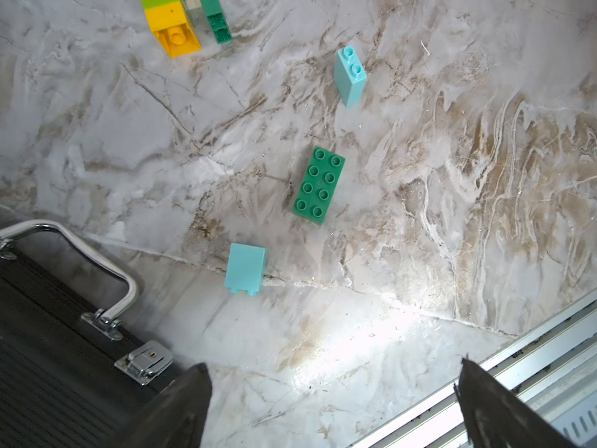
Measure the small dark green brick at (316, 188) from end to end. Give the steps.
Real span ≈ 6.4 cm
Endpoints: (306, 218), (330, 152)
Apparent span = √((330 − 306)² + (218 − 152)²) = 70 px
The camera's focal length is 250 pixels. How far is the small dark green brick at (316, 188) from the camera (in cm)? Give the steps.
Depth = focal length × real span ÷ apparent span = 250 × 6.4 ÷ 70 = 22.9 cm
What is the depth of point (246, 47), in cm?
25.8
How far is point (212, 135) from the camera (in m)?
0.250
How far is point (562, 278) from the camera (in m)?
0.279
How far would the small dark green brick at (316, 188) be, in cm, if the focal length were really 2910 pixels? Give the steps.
Depth = focal length × real span ÷ apparent span = 2910 × 6.4 ÷ 70 = 266.1 cm
